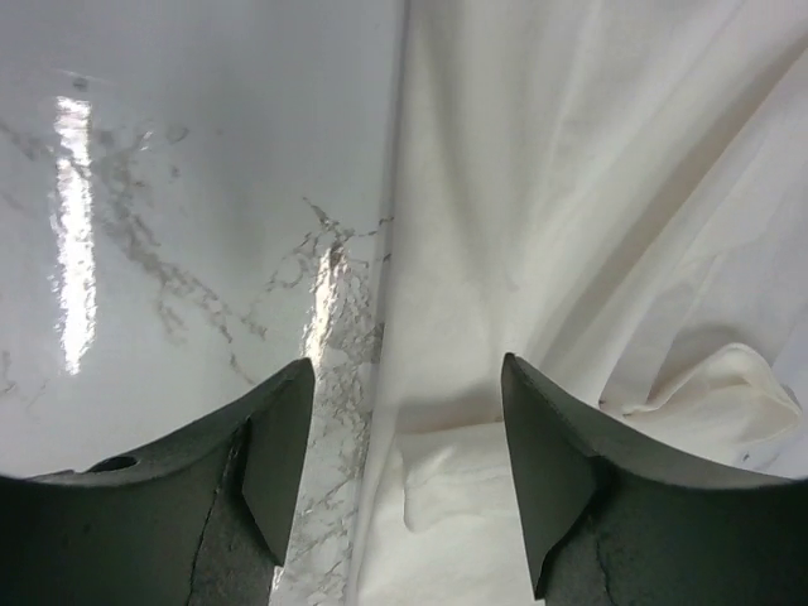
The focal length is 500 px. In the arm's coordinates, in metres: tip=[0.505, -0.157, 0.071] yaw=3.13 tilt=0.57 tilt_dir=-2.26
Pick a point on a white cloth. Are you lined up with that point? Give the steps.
White cloth: at (587, 142)
Spot straight below the gripper: (357, 298)
Gap right in the picture: about 0.097 m
Gap up in the picture: about 0.054 m
Picture right, in the arm's axes = (cos(yaw), sin(yaw)) = (cos(3.13), sin(3.13)) = (-1.000, 0.012)
Picture up, in the arm's axes = (-sin(yaw), cos(yaw)) = (-0.012, -1.000)
Move = gap right * picture right + gap up * picture up = 0.097 * (-1.000, 0.012) + 0.054 * (-0.012, -1.000) = (-0.098, -0.053) m
Goal = tip + move = (0.505, -0.157) + (-0.098, -0.053) = (0.407, -0.210) m
Distance to move = sqrt((-0.098)^2 + (-0.053)^2) = 0.111 m
Lined up (within 0.02 m)? 0.111 >= 0.02, so no
